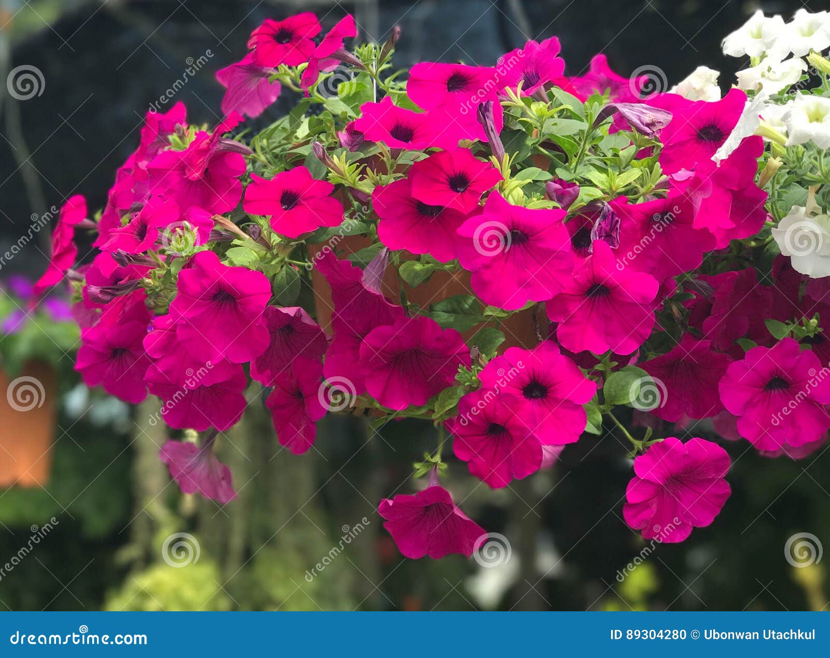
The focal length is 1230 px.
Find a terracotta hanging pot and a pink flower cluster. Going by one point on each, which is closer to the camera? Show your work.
Terracotta hanging pot: pixel (425, 297), depth ~ 80.8 cm
Pink flower cluster: pixel (473, 239), depth ~ 70.4 cm
Compare the depths: 70.4 < 80.8
Answer: pink flower cluster
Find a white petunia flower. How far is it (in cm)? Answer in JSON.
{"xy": [772, 74], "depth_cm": 82.1}
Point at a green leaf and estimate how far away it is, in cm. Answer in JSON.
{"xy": [457, 312], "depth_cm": 76.7}
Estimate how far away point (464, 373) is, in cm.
74.0
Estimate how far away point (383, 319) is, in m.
0.75
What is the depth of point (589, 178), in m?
0.77
